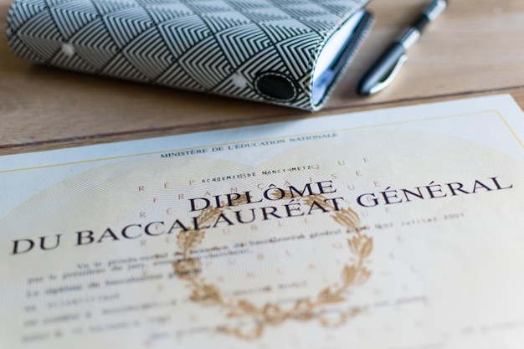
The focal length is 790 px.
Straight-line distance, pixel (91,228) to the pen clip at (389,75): 18.0 centimeters.
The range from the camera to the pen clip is 42.5 centimeters.
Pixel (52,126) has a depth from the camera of 40.4 centimeters.
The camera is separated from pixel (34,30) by 41.4 centimeters.
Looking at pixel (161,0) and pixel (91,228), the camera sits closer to pixel (91,228).
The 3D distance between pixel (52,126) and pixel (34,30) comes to 5.3 centimeters.
